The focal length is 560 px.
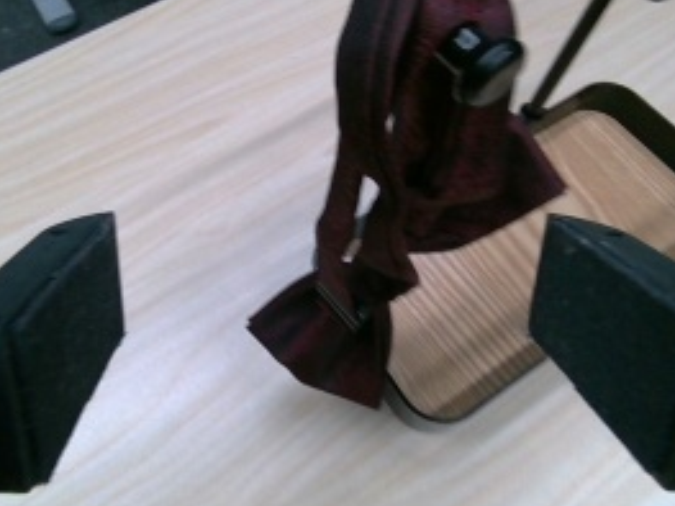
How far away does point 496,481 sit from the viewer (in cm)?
24.4

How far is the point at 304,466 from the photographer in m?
0.242

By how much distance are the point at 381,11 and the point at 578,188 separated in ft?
0.767

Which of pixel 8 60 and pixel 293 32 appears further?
pixel 8 60

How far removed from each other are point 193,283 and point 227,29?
0.182 metres

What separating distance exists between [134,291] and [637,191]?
10.43 inches

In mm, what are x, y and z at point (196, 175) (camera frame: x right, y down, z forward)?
(-80, -43, 307)

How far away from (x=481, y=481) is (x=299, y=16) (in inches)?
11.66

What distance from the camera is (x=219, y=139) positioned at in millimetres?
319

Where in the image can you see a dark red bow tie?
(417, 157)

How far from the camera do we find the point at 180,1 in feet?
1.221

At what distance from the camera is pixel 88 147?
12.32 inches

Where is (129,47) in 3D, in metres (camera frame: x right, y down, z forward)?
(-0.135, -0.134, 0.350)

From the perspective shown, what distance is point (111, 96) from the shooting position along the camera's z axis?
0.331 metres

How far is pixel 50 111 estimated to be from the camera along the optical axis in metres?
0.324

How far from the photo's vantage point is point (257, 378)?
0.846 ft

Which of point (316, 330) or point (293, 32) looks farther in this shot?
point (293, 32)

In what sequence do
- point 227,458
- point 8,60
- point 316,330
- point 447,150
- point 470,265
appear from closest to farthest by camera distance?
point 447,150 → point 316,330 → point 227,458 → point 470,265 → point 8,60
